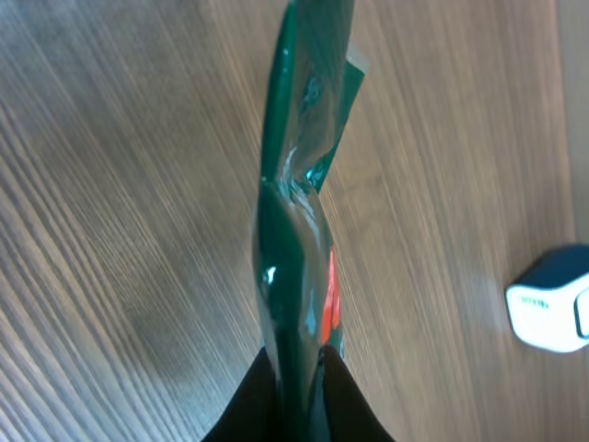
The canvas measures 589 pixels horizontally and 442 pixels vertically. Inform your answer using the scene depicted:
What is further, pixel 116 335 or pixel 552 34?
pixel 552 34

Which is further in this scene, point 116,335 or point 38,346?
point 116,335

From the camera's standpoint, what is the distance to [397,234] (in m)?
0.368

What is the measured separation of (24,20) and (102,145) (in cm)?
7.1

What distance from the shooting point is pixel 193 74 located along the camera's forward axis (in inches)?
10.15

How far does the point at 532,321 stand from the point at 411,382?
0.537 ft

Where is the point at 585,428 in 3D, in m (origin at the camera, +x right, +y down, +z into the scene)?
(0.467, 0.332, 0.645)

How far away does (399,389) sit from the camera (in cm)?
40.4

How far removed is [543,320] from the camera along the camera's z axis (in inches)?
17.42

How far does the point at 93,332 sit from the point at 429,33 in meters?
0.345

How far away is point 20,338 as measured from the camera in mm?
233

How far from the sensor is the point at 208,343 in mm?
292

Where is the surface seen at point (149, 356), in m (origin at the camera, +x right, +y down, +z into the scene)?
(-0.096, 0.089, 0.272)

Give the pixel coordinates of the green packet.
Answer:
(297, 248)

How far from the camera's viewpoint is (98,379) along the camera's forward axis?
258mm

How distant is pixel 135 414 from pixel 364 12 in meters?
0.333

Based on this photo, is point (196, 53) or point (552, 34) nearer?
point (196, 53)

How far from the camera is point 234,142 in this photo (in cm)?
27.8
